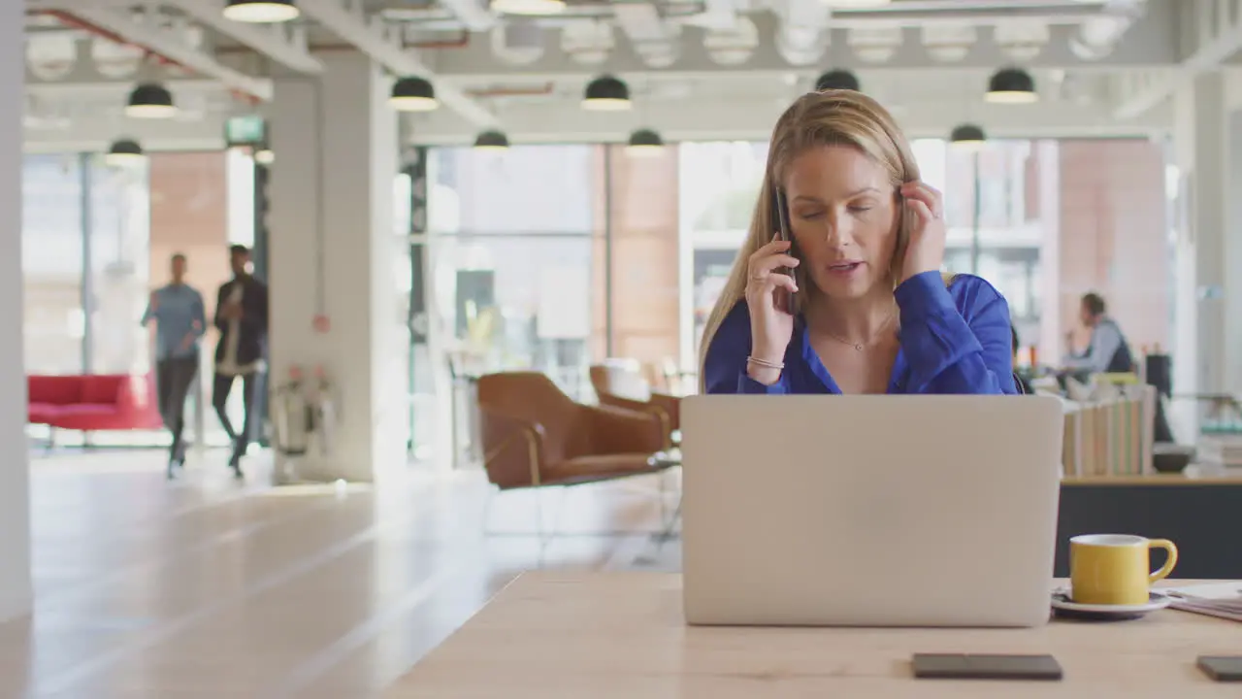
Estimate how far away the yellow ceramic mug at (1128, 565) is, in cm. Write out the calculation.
Edges: (1069, 564), (1176, 564)
True span ≈ 12.8 cm
Apparent span = 1176 − 1069 = 107 px
Focal length ≈ 1470 px
Distance = focal length × true span ÷ apparent span = 1470 × 12.8 ÷ 107 = 175.9 cm
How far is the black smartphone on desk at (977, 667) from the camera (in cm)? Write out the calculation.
Edges: (910, 665), (1061, 667)
True span ≈ 14.7 cm
Apparent span = √((1061 − 910)² + (667 − 665)²) = 151 px
Distance = focal length × true span ÷ apparent span = 1470 × 14.7 ÷ 151 = 143.1 cm
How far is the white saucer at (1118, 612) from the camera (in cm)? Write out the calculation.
Edges: (1050, 602), (1168, 605)
True span ≈ 13.8 cm
Apparent span = √((1168 − 1050)² + (605 − 602)²) = 118 px
Distance = focal length × true span ÷ apparent span = 1470 × 13.8 ÷ 118 = 171.9 cm
